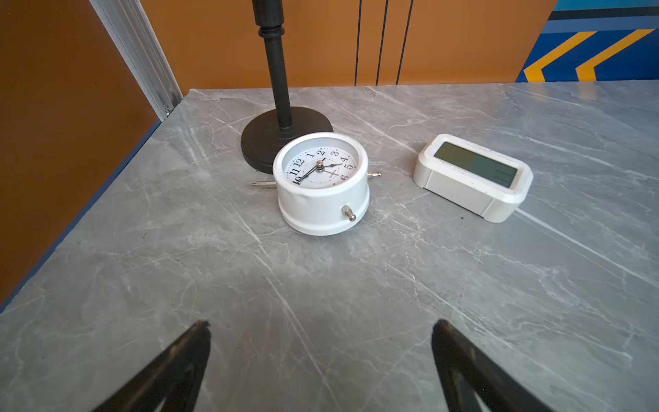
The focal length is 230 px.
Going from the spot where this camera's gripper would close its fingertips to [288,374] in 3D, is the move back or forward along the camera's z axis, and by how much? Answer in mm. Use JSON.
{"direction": "forward", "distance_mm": 50}

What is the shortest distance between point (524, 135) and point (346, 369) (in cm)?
32.1

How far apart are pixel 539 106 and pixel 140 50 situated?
591 mm

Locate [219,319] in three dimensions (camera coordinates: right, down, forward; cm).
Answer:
(-7.4, 7.9, 16.6)

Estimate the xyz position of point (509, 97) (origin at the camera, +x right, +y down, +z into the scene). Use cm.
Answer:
(27.7, -14.4, 33.9)

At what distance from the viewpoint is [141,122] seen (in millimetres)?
351

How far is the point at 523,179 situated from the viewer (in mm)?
194

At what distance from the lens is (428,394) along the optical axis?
135mm

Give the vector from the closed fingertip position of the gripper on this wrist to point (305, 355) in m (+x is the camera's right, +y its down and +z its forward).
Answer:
(-0.010, 0.042, 0.056)

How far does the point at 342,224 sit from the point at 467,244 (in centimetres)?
10.7

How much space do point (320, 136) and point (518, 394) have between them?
0.196m

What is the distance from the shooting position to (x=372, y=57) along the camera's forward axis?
1.250ft

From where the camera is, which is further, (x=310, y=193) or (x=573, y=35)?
(x=573, y=35)

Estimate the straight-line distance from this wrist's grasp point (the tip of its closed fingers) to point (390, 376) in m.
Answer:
0.080

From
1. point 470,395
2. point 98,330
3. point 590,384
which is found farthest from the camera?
point 98,330

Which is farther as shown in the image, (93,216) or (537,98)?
(537,98)

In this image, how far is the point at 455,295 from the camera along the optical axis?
0.168m

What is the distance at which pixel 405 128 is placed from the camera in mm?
303

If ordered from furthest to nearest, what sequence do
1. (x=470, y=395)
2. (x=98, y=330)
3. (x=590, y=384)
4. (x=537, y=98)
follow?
(x=537, y=98) > (x=98, y=330) > (x=590, y=384) > (x=470, y=395)

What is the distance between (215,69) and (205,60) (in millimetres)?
18

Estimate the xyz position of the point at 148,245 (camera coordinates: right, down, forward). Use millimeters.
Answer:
(-156, 37, 208)

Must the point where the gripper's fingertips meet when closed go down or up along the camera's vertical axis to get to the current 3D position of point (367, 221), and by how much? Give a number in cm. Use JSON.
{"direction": "up", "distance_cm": 3.4}

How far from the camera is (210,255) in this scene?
19.9 cm

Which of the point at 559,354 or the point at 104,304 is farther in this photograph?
the point at 104,304

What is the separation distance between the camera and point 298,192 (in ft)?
0.574

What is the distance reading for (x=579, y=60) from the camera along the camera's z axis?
376 mm

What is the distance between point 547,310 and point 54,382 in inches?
12.97
